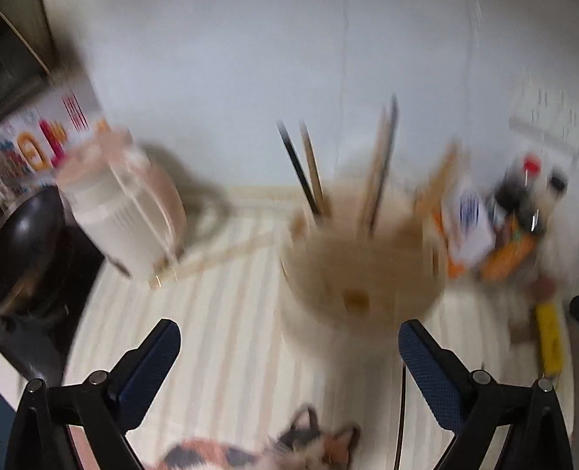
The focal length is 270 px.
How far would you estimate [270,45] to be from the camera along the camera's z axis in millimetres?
263

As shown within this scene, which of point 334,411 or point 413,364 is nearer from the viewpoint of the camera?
point 413,364

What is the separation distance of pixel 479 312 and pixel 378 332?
0.321 m

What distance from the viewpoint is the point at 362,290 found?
174mm

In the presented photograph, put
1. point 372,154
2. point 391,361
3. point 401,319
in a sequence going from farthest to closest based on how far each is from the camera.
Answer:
point 372,154 > point 391,361 > point 401,319

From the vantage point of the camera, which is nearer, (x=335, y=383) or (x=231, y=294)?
(x=335, y=383)

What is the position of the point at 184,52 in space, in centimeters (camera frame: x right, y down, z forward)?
(-13.8, -24.3, 27.0)

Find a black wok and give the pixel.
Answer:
[23,248]

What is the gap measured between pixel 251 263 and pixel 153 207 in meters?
0.180

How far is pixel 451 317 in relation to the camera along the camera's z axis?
349mm

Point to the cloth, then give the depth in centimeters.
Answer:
(251, 468), 23.7 centimeters

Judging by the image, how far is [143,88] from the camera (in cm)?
31.1

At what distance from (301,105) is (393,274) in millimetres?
261

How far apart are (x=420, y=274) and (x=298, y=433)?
0.839ft

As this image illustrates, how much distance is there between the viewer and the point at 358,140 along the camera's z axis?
1.199ft

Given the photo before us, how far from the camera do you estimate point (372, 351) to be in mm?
208

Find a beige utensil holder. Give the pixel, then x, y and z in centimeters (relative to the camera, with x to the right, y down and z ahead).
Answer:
(359, 283), at (4.9, 3.3, 17.8)

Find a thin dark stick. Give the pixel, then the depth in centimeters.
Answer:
(401, 417), 27.0 centimeters

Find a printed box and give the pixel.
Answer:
(36, 140)

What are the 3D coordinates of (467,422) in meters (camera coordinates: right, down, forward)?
(0.047, 0.048, 0.044)

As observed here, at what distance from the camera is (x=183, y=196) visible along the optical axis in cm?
49.1

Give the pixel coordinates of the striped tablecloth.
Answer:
(221, 317)

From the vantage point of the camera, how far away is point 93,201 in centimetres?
26.9
